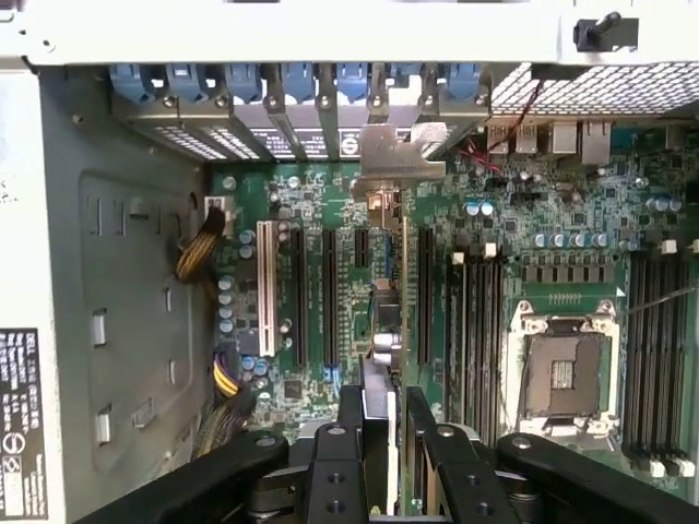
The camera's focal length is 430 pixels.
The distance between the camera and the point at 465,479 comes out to 83mm.
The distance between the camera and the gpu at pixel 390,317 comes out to 145mm.
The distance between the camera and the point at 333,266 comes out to 278mm.
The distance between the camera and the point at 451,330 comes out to 284mm.
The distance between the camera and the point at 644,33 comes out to 128mm.
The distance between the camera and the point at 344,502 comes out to 75mm.
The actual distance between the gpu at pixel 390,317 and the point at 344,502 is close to 75mm.
